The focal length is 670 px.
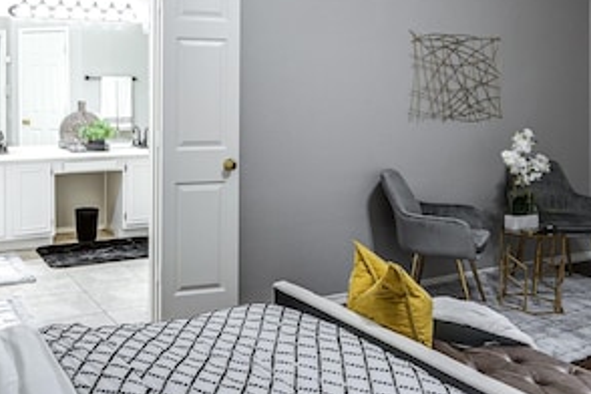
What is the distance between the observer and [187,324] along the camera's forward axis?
2059 mm

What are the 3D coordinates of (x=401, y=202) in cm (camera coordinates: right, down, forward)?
(63, 1, 437)

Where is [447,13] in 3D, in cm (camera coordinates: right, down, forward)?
(105, -131, 480)

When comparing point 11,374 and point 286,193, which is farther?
point 286,193

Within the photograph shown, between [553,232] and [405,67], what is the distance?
1374mm

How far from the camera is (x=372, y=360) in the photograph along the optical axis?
187 centimetres

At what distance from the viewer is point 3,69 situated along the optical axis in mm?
5342

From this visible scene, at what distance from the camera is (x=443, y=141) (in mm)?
4918

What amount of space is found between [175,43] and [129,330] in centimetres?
193

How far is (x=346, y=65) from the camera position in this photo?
435 cm

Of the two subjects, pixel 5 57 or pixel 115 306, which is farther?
pixel 5 57

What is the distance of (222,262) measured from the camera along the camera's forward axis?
379 centimetres

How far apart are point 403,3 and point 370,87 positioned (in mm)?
634

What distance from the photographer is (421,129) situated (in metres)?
4.79

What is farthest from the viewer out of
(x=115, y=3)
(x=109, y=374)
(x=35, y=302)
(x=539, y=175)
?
(x=115, y=3)

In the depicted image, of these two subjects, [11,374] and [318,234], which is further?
[318,234]

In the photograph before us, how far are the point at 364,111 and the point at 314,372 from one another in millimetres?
2945

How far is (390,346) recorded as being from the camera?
6.93 ft

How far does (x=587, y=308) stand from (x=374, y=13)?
2.27 m

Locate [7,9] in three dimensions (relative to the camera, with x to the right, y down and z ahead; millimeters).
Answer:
(-2431, -1577, 5191)

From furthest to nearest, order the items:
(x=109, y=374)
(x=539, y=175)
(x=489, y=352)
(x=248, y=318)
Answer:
1. (x=539, y=175)
2. (x=489, y=352)
3. (x=248, y=318)
4. (x=109, y=374)

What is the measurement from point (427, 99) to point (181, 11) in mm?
2034

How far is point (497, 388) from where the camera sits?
1877 mm
